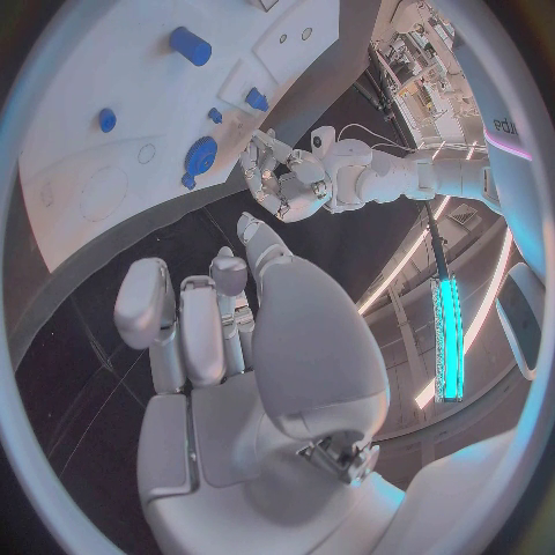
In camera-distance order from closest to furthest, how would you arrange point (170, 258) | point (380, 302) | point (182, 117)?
point (182, 117)
point (170, 258)
point (380, 302)

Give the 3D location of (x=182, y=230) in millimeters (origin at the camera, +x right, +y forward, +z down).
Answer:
(-533, 821, -220)

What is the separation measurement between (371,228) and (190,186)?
39.62 inches

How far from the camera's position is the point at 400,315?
197.5 centimetres

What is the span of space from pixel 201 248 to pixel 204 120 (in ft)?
2.527

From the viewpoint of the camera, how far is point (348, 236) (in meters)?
0.902

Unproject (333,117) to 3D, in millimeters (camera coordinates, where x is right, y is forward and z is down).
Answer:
(262, 505, -548)

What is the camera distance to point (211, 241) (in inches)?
35.80

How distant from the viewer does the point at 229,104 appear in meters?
0.173

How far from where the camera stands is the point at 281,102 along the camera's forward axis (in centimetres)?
26.4

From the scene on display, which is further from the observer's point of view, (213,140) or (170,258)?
(170,258)

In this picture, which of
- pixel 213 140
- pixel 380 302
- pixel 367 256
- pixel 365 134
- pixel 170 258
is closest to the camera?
pixel 213 140

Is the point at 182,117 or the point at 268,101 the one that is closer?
the point at 182,117

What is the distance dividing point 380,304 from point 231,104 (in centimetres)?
337.2

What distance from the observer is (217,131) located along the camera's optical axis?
0.206 m

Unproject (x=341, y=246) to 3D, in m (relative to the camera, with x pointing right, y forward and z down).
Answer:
(0.445, 0.937, -0.155)

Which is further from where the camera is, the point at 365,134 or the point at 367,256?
the point at 367,256

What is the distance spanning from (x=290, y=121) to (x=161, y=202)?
40.7cm

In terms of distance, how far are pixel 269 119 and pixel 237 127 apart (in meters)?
0.113

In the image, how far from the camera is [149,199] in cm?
19.0

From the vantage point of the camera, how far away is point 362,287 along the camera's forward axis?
3.473 feet

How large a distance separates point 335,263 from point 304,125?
27.80 inches

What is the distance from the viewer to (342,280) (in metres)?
1.046
